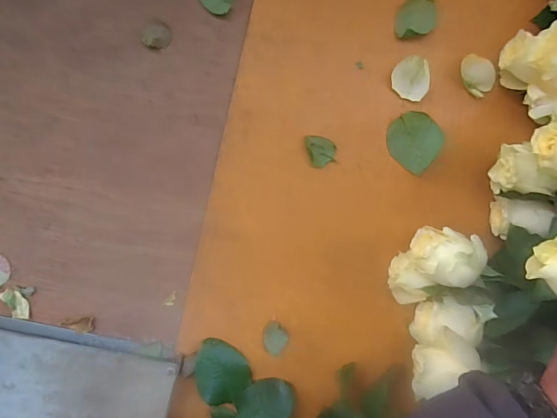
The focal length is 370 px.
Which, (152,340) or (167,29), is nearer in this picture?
(167,29)

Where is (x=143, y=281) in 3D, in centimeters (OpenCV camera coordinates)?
(-12.4, 6.7, 34.4)

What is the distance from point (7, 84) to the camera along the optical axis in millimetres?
319

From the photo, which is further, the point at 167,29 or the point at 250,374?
the point at 250,374

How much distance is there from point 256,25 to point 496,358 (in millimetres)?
356

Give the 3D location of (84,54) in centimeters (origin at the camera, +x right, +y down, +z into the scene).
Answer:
(-16.4, -13.0, 31.6)

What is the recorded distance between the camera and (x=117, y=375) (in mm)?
326

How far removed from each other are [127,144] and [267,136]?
0.122 m

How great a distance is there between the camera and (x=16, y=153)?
0.325m

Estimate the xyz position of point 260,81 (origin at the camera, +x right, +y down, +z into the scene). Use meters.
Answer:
(-0.015, -0.108, 0.320)

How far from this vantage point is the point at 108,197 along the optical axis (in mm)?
330

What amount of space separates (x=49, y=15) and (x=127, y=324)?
0.899 feet

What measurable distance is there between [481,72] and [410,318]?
22.8 centimetres

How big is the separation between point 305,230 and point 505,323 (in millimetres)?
180

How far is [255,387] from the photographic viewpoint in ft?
1.164

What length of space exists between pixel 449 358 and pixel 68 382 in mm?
321

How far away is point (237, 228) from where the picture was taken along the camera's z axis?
338 mm

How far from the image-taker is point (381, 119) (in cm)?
33.2

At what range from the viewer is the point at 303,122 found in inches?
12.92

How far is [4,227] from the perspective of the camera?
1.090 feet
